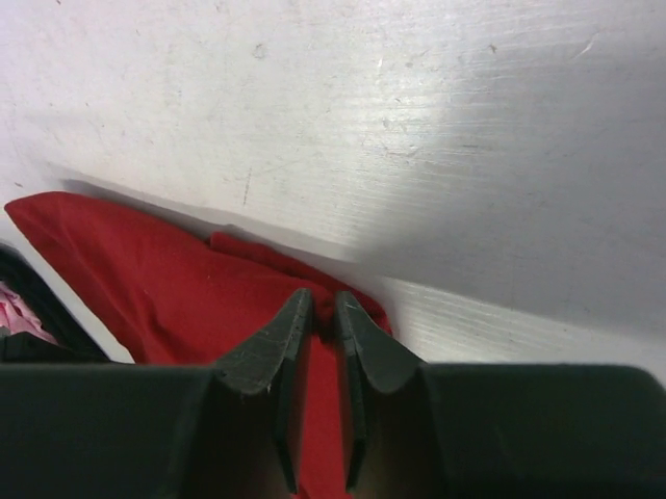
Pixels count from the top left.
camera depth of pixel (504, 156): 10 centimeters.
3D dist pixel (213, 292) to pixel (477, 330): 12 centimeters.
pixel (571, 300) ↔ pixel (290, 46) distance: 11 centimeters.
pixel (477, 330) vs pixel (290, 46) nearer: Pixel (290, 46).
